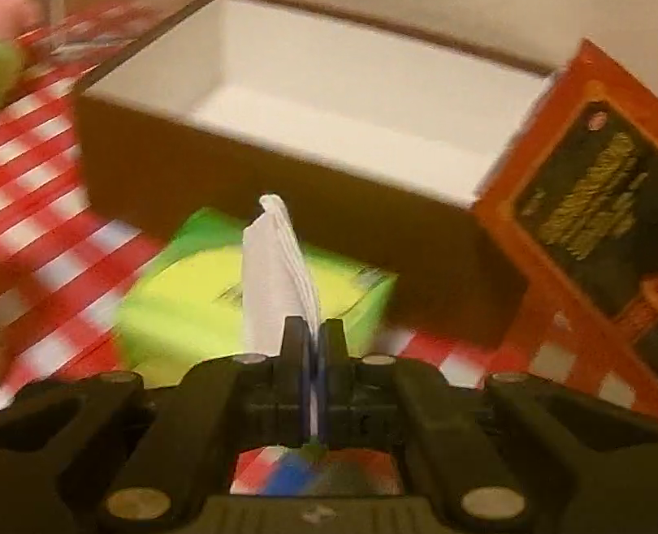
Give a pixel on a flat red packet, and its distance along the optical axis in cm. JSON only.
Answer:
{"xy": [587, 200], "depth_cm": 25.5}

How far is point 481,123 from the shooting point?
566 millimetres

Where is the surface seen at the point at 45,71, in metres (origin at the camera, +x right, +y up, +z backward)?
(-0.328, 0.218, -0.617)

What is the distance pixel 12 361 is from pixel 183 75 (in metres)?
0.319

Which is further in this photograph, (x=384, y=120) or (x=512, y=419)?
(x=384, y=120)

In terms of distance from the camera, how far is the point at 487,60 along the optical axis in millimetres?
521

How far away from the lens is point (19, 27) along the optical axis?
54.9cm

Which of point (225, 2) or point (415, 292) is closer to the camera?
point (415, 292)

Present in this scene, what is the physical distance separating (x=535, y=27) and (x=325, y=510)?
1.754 ft

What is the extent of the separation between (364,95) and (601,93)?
379 mm

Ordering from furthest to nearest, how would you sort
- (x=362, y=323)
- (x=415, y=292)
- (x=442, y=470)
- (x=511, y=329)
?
(x=511, y=329) → (x=415, y=292) → (x=362, y=323) → (x=442, y=470)

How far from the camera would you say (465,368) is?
16.17 inches

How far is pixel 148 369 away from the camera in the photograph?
1.091 feet

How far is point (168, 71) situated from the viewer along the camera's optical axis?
515 millimetres

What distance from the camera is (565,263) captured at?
274 millimetres

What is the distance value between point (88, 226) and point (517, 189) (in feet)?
1.108

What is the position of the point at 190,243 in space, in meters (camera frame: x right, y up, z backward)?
(-0.081, 0.013, -0.347)

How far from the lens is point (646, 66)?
0.458m
